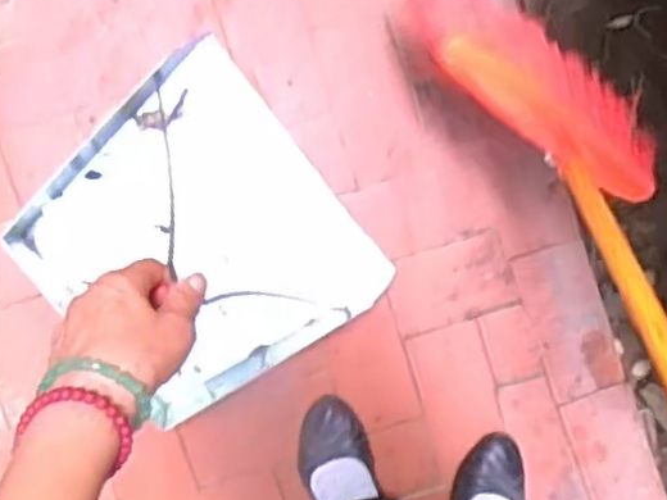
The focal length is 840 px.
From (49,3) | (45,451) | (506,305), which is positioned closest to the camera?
(45,451)

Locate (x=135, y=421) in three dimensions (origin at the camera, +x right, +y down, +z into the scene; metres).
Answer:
(-0.093, 0.081, 0.397)

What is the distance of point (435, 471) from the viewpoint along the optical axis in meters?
1.060

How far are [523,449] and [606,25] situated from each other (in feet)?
1.735

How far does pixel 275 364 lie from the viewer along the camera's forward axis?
953 millimetres

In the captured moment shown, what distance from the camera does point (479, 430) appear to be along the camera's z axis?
3.455 ft

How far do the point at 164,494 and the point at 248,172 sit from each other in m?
0.402

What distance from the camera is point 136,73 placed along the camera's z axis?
3.108 feet

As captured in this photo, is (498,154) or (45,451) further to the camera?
(498,154)

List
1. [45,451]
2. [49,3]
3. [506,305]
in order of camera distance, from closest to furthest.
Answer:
[45,451]
[49,3]
[506,305]

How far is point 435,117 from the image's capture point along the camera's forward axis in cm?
99.2

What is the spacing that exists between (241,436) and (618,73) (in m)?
0.639

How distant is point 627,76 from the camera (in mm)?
1032

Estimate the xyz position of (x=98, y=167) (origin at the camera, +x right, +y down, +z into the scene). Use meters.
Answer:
(-0.269, -0.094, 0.954)

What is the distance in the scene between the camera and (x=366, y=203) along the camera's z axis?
1.000 m

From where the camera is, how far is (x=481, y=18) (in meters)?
0.810

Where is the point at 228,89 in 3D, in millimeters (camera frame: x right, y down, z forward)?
(-120, -185, 963)

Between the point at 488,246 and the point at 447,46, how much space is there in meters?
0.325

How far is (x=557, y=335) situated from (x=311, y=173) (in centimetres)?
36.2

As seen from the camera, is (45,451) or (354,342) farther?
(354,342)

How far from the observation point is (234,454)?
1.029 m

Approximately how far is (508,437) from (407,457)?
0.128 meters
